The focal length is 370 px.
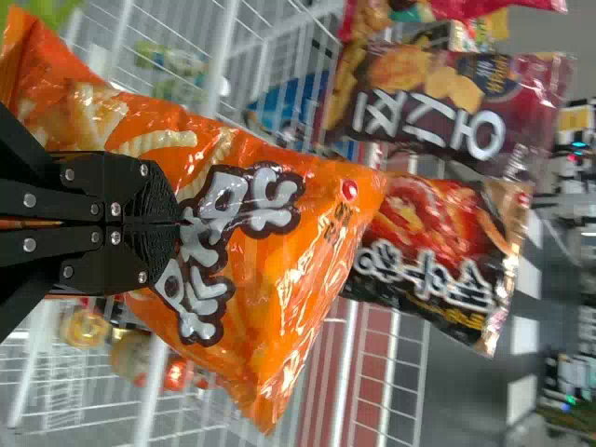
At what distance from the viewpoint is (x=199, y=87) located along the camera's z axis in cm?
77.2

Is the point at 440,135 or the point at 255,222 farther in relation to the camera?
the point at 440,135

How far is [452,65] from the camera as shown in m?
0.368

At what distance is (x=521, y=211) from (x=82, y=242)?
14.38 inches

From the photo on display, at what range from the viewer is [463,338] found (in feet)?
1.146

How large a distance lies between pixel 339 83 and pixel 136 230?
0.333 m

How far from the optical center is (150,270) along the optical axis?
15.0cm

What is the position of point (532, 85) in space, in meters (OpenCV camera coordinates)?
(0.225, -0.134, 0.355)

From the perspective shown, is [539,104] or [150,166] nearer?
[150,166]

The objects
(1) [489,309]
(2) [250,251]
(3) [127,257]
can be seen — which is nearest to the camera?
(3) [127,257]

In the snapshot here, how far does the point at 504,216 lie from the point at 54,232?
354mm

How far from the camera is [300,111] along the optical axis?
1.602 ft

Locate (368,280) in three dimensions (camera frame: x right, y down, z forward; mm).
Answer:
(62, 56, 347)

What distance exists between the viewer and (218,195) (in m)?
0.187

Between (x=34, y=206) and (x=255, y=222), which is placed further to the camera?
(x=255, y=222)

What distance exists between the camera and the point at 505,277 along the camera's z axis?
13.16 inches

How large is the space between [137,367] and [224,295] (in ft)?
1.075

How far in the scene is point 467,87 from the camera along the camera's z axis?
359 mm

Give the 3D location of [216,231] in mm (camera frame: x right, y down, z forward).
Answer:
(-42, 5, 181)

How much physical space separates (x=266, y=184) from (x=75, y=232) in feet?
0.328

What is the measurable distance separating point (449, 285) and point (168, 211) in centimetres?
26.7

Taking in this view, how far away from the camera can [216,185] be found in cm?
18.8

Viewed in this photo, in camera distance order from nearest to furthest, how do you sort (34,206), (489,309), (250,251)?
(34,206) < (250,251) < (489,309)
